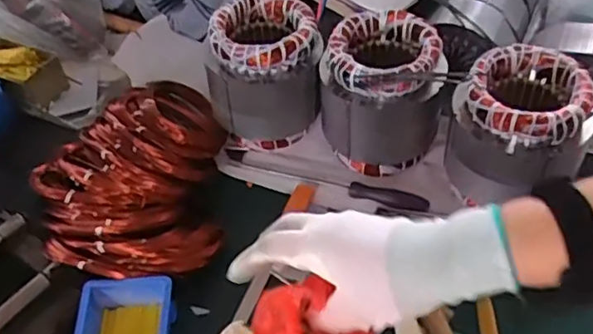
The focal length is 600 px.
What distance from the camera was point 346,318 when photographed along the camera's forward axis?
39.4 cm

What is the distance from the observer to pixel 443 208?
795 mm

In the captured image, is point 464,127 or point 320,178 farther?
point 320,178

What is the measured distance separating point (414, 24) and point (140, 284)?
46.6 cm

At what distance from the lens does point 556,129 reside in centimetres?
64.4

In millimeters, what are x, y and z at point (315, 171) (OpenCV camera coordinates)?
(26, 6, 849)

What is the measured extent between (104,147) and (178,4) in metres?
0.354

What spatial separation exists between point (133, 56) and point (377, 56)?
0.405 metres

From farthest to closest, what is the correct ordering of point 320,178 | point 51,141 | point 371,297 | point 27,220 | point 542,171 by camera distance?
point 51,141 > point 320,178 > point 27,220 > point 542,171 > point 371,297

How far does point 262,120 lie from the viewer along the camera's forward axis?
821 millimetres

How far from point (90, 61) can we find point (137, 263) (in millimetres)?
480

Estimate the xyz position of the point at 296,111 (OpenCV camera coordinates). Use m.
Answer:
(0.001, -0.077, 0.840)

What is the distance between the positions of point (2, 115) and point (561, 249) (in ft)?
2.583

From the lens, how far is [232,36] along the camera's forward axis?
0.799m

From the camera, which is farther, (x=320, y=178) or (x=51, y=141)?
(x=51, y=141)

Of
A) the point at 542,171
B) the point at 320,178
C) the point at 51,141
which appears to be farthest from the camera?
the point at 51,141

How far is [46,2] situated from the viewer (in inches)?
39.95

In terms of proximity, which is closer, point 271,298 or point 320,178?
point 271,298

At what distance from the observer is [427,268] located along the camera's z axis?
1.203ft

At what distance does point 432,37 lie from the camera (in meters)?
0.750

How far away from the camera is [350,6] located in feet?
2.690

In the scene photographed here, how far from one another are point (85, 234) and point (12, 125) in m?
0.294

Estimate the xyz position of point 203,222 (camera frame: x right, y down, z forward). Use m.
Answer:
(-0.121, 0.072, 0.780)
